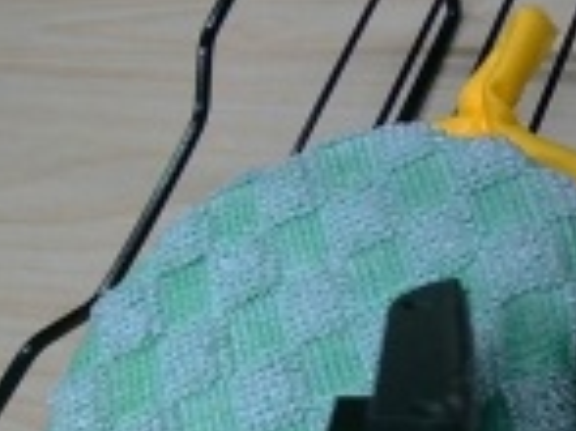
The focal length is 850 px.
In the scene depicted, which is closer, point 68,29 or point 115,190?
point 115,190

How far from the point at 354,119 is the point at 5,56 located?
169 mm

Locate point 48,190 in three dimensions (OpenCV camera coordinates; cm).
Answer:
(-7.5, -0.7, 29.5)

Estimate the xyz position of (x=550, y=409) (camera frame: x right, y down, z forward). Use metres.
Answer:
(0.031, 0.023, 0.095)

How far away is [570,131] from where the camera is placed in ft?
0.661

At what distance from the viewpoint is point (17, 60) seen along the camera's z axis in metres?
0.346

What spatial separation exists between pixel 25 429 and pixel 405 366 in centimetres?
18.5

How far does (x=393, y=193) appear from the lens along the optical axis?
13.7 centimetres

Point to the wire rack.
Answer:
(209, 68)

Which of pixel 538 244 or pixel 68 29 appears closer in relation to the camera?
pixel 538 244

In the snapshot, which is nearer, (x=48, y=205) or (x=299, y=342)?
(x=299, y=342)

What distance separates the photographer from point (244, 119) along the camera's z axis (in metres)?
0.264

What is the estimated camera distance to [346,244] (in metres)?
0.135

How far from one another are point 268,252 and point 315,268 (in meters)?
0.011

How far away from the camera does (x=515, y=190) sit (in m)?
0.125

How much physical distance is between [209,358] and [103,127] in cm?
17.6

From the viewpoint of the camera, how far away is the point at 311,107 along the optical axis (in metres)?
0.252

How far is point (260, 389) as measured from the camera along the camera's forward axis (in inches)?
4.94
